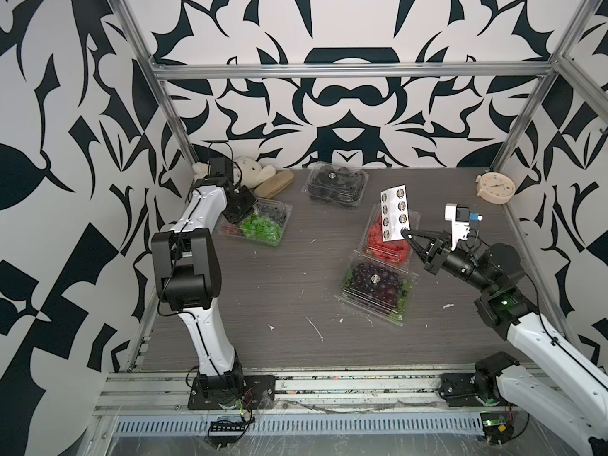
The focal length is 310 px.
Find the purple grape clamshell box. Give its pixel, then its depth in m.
(384, 290), 0.842 m
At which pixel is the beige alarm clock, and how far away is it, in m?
(492, 187), 1.139 m
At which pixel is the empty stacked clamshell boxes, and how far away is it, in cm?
(328, 180), 109.0 cm
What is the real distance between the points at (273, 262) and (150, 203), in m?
0.417
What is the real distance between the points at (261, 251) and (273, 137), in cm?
42.4
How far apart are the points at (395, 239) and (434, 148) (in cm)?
63.8
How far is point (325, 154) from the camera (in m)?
1.229
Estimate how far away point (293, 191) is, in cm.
116.9
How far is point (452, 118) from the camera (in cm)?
111.3
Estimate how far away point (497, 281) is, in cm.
56.9
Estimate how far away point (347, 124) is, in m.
1.113
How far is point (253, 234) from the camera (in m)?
0.960
